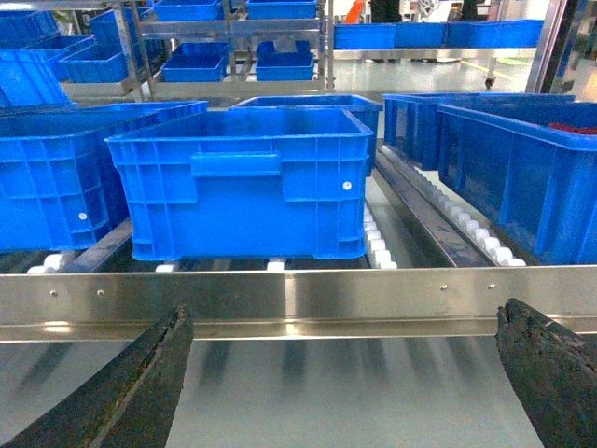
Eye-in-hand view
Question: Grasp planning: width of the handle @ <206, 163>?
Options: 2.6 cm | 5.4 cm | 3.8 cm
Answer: 2.6 cm

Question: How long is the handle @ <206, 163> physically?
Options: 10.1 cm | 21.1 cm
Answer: 10.1 cm

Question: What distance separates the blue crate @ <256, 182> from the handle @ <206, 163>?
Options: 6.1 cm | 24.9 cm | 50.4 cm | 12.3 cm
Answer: 6.1 cm

